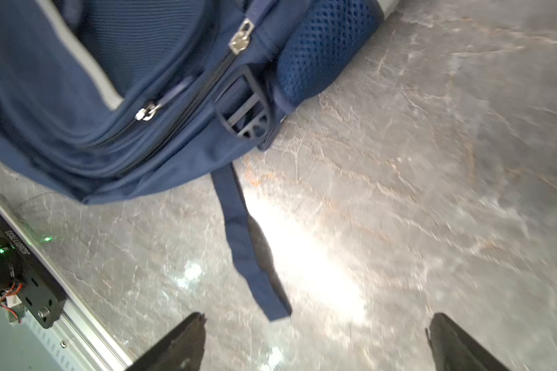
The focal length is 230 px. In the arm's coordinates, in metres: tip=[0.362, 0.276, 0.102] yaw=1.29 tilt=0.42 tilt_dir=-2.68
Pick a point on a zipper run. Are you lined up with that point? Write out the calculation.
Zipper run: at (241, 38)
Where the gripper would land: (345, 252)
Gap right in the image ≈ -0.057 m
Gap up in the image ≈ 0.129 m
Image right, in the arm's axes = (cos(yaw), sin(yaw)) = (cos(1.29), sin(1.29)) = (0.277, 0.961)
Image up, in the arm's axes = (-sin(yaw), cos(yaw)) = (-0.961, 0.277)
Move = gap right × image right + gap up × image up = -0.057 × (0.277, 0.961) + 0.129 × (-0.961, 0.277) = (-0.140, -0.019) m
Goal = tip + move = (0.362, 0.276) + (-0.140, -0.019) = (0.222, 0.257) m
Length of the move = √((-0.140)² + (-0.019)²) = 0.141 m
Lined up (within 0.02 m)? 0.141 ≥ 0.02, so no
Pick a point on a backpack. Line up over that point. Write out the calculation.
Backpack: at (133, 93)
Where the gripper would land: (345, 252)
Gap right in the image ≈ -0.144 m
Gap up in the image ≈ 0.106 m
Image right, in the arm's axes = (cos(yaw), sin(yaw)) = (cos(1.29), sin(1.29)) = (0.277, 0.961)
Image up, in the arm's axes = (-sin(yaw), cos(yaw)) = (-0.961, 0.277)
Move = gap right × image right + gap up × image up = -0.144 × (0.277, 0.961) + 0.106 × (-0.961, 0.277) = (-0.142, -0.109) m
Goal = tip + move = (0.362, 0.276) + (-0.142, -0.109) = (0.220, 0.167) m
Length of the move = √((-0.142)² + (-0.109)²) = 0.179 m
Lined up before the move (within 0.02 m)? 0.179 ≥ 0.02, so no
